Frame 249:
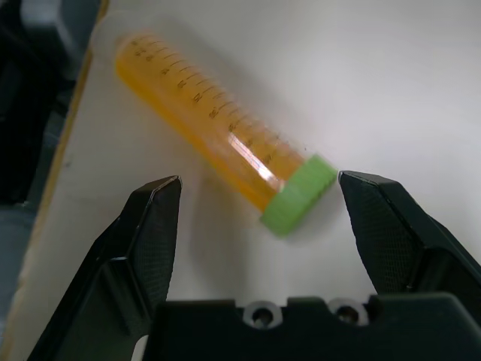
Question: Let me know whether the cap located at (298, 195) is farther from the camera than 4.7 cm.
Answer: Yes

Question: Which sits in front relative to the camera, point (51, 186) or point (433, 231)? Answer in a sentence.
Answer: It looks like point (433, 231) is nearer.

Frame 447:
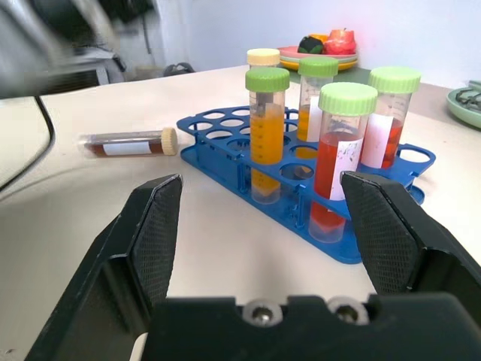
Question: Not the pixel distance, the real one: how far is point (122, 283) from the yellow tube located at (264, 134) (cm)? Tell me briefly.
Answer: About 19.1 cm, straight-line.

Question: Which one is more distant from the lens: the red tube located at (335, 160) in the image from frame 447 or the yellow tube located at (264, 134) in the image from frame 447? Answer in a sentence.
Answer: The yellow tube sits farther back.

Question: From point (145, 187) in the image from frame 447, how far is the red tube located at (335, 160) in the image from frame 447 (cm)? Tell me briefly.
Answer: Around 14.1 cm.

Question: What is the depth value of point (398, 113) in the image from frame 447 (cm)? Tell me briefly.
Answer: Maybe 21.9 cm.

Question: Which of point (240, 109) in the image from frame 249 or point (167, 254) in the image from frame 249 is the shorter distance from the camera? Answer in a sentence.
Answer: Point (167, 254) in the image from frame 249 is in front.

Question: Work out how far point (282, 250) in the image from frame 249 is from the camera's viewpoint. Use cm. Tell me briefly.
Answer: 11.4 cm from the camera.

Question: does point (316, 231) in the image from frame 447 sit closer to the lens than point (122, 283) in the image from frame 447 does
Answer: No

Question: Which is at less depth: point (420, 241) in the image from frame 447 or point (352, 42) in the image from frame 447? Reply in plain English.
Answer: Point (420, 241) in the image from frame 447, by the look of it.

